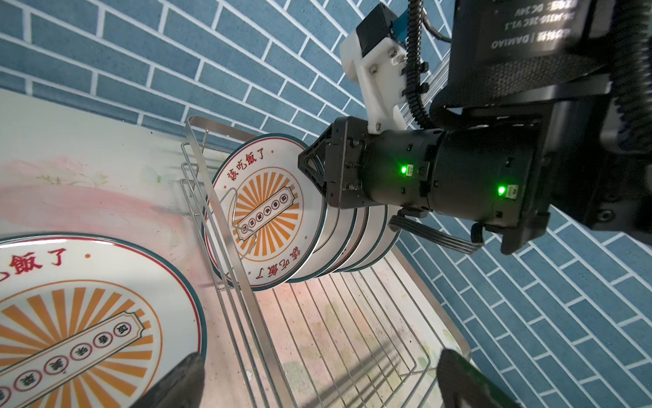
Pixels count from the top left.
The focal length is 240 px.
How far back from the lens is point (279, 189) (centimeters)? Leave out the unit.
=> 29.8
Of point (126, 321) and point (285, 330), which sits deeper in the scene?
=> point (285, 330)
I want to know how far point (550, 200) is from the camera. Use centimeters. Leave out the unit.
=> 11.7
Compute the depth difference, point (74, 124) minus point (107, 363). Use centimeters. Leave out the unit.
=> 14.2
